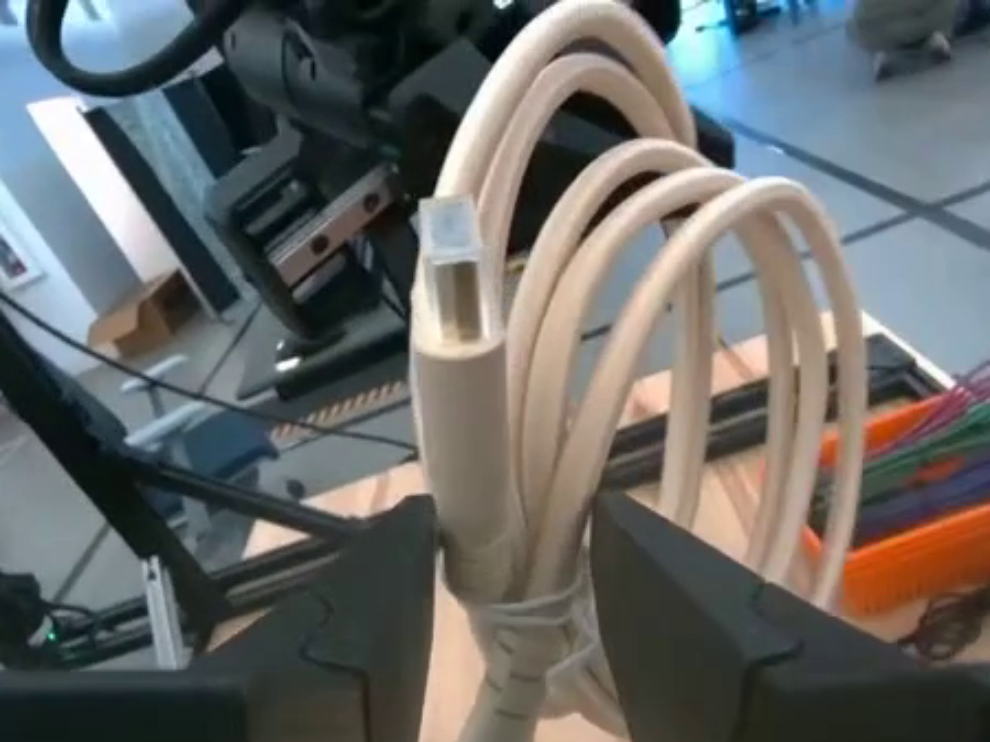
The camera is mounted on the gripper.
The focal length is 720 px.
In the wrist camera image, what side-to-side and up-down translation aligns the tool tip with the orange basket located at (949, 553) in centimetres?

right 29.3 cm, then down 18.4 cm

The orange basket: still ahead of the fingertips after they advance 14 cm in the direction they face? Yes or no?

yes

